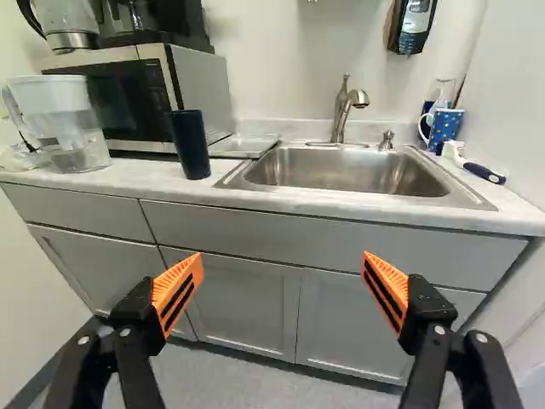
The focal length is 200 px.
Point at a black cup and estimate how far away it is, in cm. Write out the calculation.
Pixel: (188, 125)
Edges: (184, 110), (196, 179)
Span in pixels = √((196 - 184)² + (179 - 110)²) = 70 px
Actual span ≈ 16.8 cm
Distance = focal length · actual span / span in pixels = 200 · 16.8 / 70 = 48.0 cm
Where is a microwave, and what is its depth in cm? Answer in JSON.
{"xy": [145, 81], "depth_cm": 57.0}
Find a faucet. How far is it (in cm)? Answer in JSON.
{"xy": [356, 98], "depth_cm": 59.9}
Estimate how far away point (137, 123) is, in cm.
64.7
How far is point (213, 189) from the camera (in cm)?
50.2
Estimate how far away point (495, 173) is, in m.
0.501
